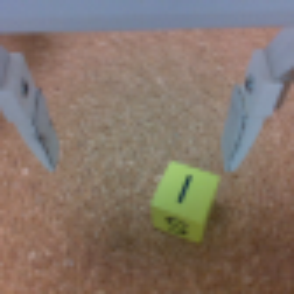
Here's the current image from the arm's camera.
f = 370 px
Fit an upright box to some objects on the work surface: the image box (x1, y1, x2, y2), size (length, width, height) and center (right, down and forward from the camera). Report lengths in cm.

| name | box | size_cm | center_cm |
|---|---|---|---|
| yellow cube | [150, 161, 220, 242] | [3.7, 3.5, 3.6] | [2.6, 3.7, 24.2] |

